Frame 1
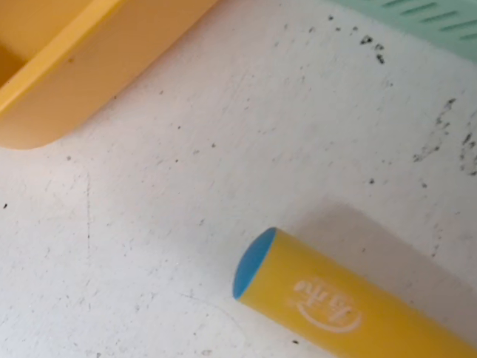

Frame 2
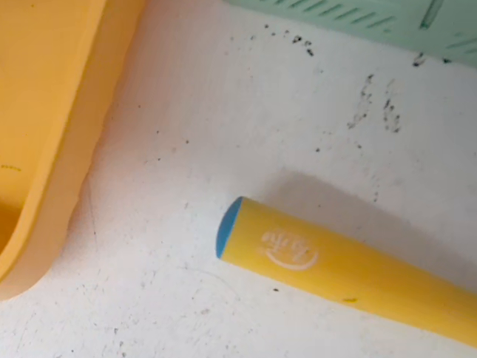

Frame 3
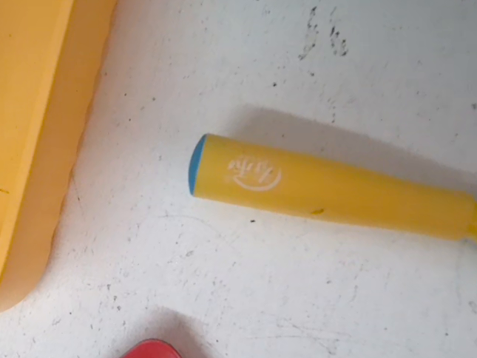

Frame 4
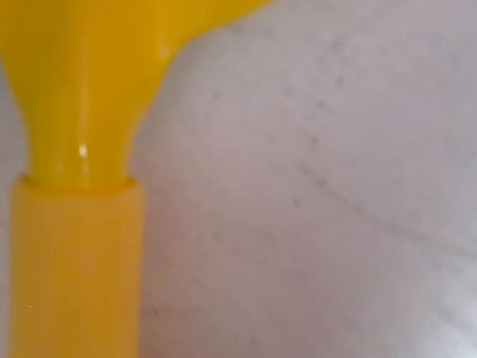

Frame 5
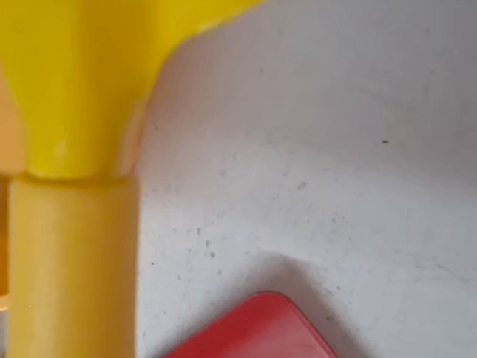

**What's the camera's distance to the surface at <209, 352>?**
20.6 centimetres

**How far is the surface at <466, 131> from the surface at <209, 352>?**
11.8 centimetres

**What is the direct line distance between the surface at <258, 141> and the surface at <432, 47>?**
6.5 centimetres

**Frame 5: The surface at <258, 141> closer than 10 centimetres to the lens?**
no

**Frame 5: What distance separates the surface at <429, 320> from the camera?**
21.1 centimetres

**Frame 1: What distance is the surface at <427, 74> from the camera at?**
20.9 centimetres

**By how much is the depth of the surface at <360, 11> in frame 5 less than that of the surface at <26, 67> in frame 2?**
3.7 centimetres

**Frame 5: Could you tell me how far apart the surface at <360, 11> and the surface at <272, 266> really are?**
9.5 centimetres

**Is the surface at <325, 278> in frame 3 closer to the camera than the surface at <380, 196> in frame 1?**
no

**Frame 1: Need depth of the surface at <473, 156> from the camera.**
20.2 centimetres

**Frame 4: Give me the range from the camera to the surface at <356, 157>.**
7.2 centimetres

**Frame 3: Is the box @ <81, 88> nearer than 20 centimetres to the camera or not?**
no

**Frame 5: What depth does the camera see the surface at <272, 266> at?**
21.8 centimetres

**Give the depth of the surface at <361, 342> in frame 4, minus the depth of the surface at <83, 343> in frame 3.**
-16.0 centimetres

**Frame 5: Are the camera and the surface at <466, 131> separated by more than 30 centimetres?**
no

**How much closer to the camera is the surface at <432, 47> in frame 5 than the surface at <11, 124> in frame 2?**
3.5 centimetres

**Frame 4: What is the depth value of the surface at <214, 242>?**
7.6 centimetres

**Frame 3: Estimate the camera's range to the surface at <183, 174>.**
25.0 centimetres

